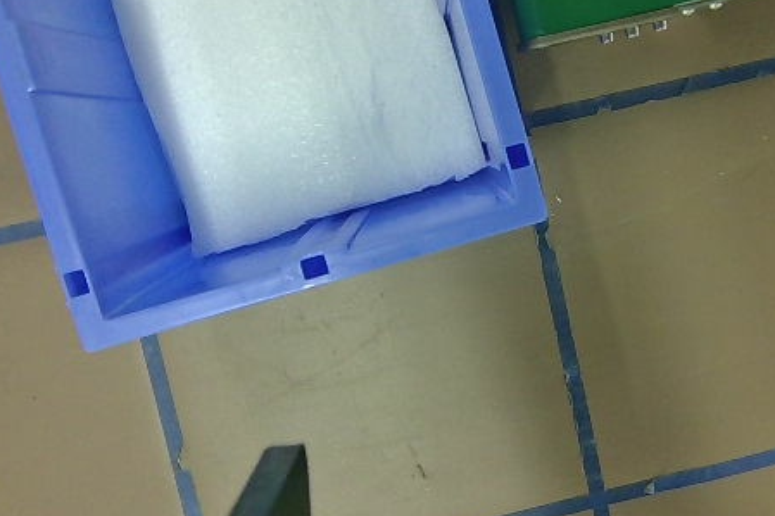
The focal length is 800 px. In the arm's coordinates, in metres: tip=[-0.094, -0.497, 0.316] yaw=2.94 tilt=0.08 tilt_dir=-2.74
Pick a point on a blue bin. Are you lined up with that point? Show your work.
Blue bin: at (97, 169)
Where the gripper would land: (469, 239)
Error right in the image ≈ -0.173 m
Error up in the image ≈ 0.048 m
Image right, in the arm's axes = (cos(yaw), sin(yaw)) = (cos(2.94), sin(2.94)) = (-0.980, 0.200)
Image up, in the arm's axes = (-sin(yaw), cos(yaw)) = (-0.200, -0.980)
Move = error right × image right + error up × image up = -0.173 × (-0.980, 0.200) + 0.048 × (-0.200, -0.980) = (0.160, -0.082) m
New position = tip + move = (-0.094, -0.497) + (0.160, -0.082) = (0.066, -0.579) m
Length of the move = √(0.160² + (-0.082)²) = 0.180 m
Lined up (within 0.02 m)? 0.180 ≥ 0.02, so no
